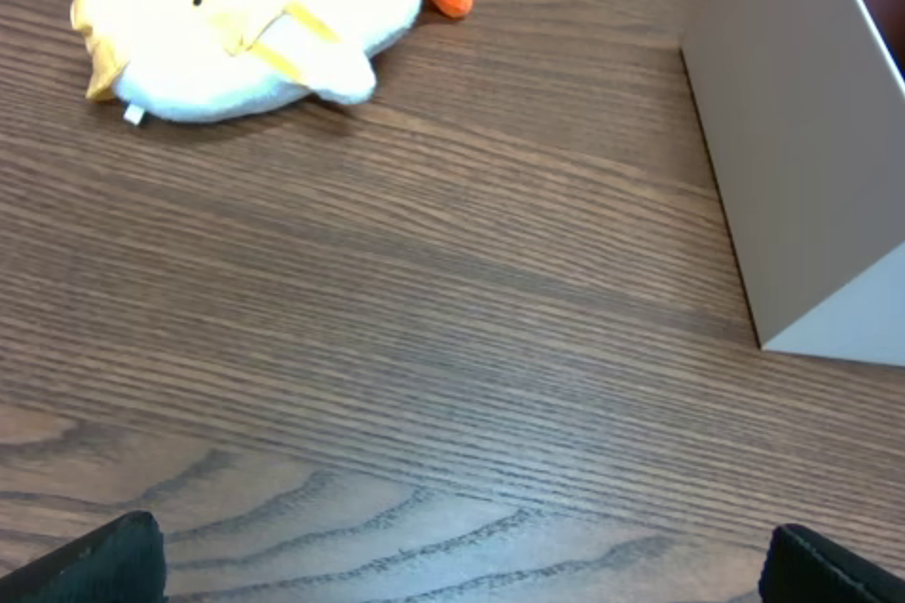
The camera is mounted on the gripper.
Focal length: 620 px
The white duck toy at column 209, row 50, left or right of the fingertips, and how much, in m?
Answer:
0.09 to the left
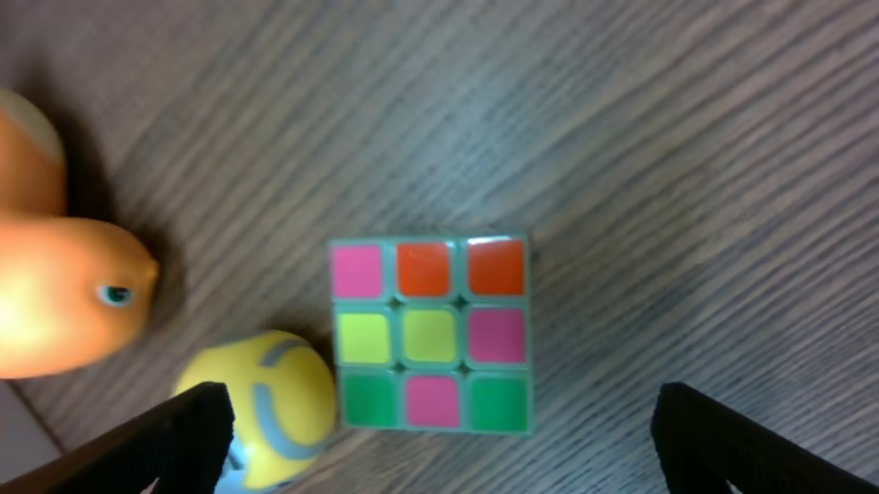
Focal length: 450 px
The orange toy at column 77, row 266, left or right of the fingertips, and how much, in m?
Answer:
0.13 to the left
